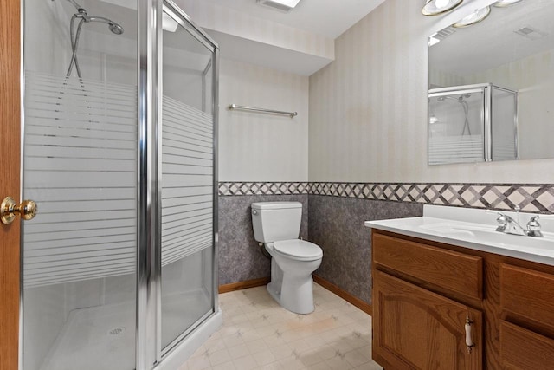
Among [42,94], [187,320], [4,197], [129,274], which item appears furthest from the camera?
[187,320]

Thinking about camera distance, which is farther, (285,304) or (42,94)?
(285,304)

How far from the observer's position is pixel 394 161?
182cm

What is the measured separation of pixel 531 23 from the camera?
119 cm

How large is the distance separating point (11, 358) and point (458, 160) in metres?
1.94

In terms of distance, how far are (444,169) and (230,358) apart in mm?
1648

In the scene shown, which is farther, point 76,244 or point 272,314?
point 272,314

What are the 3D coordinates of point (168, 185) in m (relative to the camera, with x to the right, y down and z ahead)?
(-0.60, 0.00, 1.44)

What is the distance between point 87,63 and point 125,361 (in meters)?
1.47

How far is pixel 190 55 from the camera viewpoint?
1684 mm

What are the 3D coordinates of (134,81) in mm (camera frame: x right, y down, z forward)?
(-699, -506, 1281)

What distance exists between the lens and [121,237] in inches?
50.5

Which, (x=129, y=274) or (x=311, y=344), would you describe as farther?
(x=311, y=344)

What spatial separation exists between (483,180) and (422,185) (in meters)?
0.32

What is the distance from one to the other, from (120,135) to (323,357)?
5.34 feet

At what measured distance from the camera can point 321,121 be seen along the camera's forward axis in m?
2.58

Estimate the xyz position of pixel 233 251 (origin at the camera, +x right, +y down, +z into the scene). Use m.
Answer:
(-0.40, 0.61, 2.41)

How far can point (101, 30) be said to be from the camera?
1.38 metres

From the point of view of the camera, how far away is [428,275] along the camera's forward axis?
3.52 ft

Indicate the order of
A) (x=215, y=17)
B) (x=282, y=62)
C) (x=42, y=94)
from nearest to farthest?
1. (x=42, y=94)
2. (x=215, y=17)
3. (x=282, y=62)

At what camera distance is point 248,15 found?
206cm

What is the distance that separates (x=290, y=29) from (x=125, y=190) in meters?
1.84

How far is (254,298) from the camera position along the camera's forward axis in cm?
226
